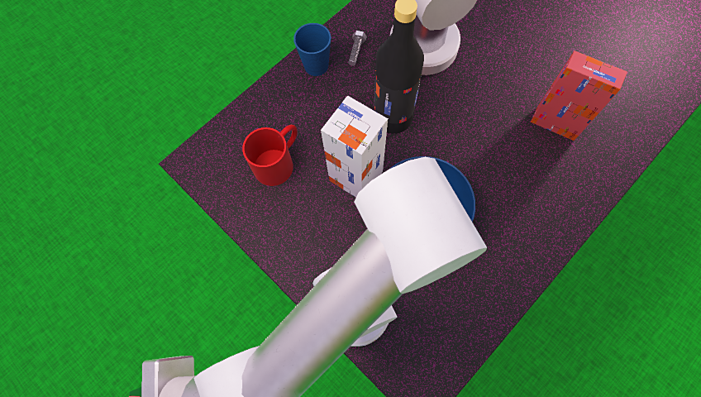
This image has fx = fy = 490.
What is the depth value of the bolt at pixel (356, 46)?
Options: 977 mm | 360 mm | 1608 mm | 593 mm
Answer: 977 mm
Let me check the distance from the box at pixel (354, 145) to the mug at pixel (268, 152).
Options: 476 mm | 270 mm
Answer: 270 mm
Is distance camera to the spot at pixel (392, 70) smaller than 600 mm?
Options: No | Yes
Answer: No
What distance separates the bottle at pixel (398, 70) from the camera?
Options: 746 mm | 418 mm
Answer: 746 mm
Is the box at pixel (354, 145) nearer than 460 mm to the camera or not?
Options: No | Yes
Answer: No
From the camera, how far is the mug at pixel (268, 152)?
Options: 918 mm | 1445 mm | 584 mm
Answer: 918 mm
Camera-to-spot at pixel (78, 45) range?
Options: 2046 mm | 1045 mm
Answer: 2046 mm
